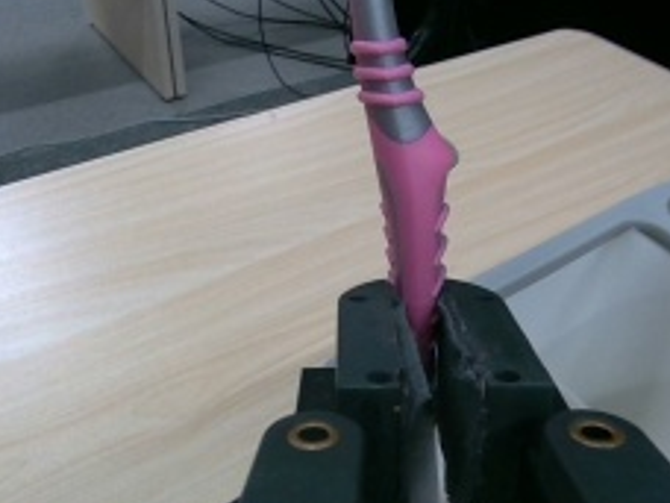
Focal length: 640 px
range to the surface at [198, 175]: 355 mm.
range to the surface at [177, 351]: 261 mm.
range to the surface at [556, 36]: 536 mm.
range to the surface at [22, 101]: 1599 mm.
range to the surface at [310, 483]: 62 mm.
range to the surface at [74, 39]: 1853 mm.
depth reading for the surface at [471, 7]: 1347 mm.
